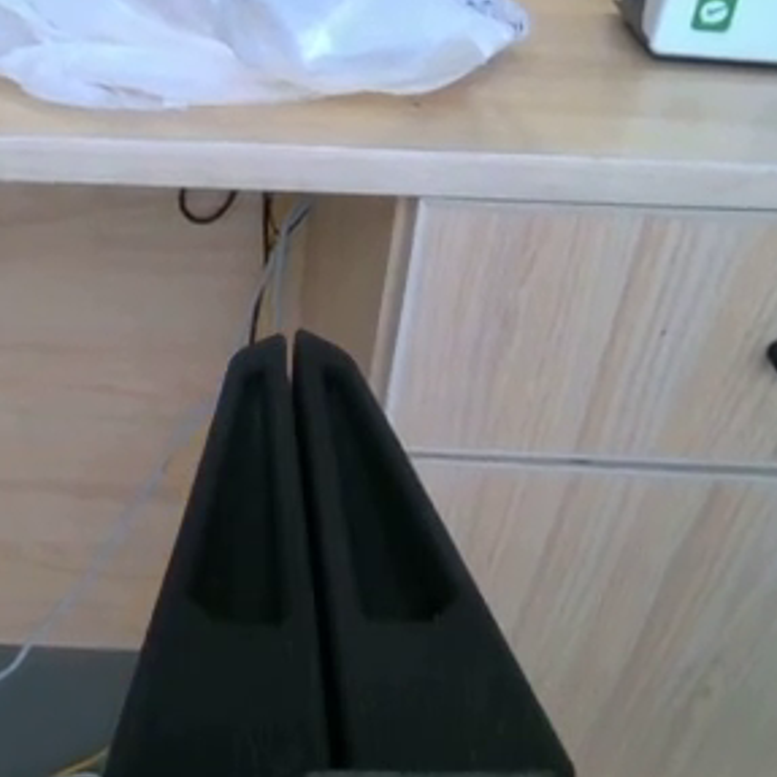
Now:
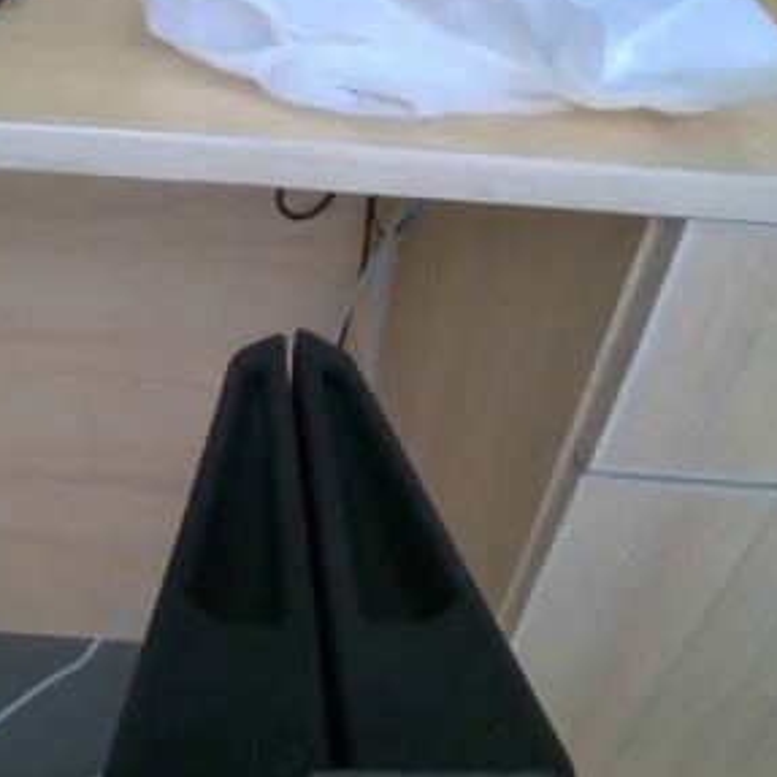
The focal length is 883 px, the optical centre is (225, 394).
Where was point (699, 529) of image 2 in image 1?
[506, 505]
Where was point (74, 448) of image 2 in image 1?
[3, 456]
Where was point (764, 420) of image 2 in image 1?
[542, 394]
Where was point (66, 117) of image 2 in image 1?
out of view
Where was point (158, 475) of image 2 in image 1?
[88, 481]
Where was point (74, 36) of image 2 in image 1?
out of view
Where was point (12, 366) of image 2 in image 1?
out of view
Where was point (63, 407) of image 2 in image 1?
out of view
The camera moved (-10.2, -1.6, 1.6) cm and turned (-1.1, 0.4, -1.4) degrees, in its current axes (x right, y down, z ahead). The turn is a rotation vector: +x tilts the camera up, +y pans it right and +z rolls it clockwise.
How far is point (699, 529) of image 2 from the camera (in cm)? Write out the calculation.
Match in image 1: (506, 505)
Lens distortion: small
Without the rotation = (506, 505) rotated by (1.1, -0.4, 1.4) degrees = (496, 494)
Parallax in x = 496 - 699 = -203 px
Pixels from centre = 496 - 225 = 271 px
Depth = (focal length * move right - pixels from centre * move ahead) / parallax = (883 * (-10.2) - 271 * 1.6) / (-203) = (-9006.6 - 433.6) / (-203) = -9440.2 / (-203) = 46.5 cm
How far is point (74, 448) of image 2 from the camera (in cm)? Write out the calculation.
Match in image 1: (3, 456)
Lens distortion: small
Without the rotation = (3, 456) rotated by (1.1, -0.4, 1.4) degrees = (-5, 434)
Parallax in x = -5 - 74 = -79 px
Pixels from centre = -5 - 225 = -230 px
Depth = (focal length * move right - pixels from centre * move ahead) / parallax = (883 * (-10.2) - (-230) * 1.6) / (-79) = (-9006.6 - (-368)) / (-79) = -8638.6 / (-79) = 109.3 cm
